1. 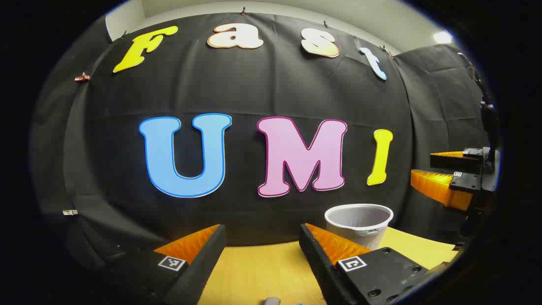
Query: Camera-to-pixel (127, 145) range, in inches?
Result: 15.5 inches.
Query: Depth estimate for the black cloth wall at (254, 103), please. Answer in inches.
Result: 19.3 inches.
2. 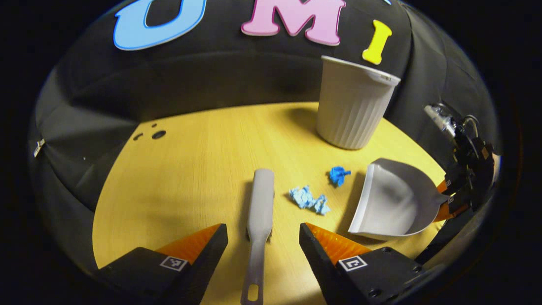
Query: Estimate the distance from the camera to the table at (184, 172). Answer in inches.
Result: 12.1 inches.
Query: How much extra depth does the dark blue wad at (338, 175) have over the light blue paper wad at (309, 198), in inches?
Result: 1.9 inches.
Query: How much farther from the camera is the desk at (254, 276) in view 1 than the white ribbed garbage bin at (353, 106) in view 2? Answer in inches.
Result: 2.5 inches.
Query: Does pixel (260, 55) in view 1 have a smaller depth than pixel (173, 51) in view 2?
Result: No.
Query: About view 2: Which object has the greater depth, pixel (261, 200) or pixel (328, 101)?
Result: Pixel (328, 101).
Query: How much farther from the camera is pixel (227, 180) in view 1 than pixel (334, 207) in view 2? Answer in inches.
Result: 8.8 inches.
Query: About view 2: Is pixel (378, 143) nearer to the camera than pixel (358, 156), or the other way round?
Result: Pixel (358, 156).
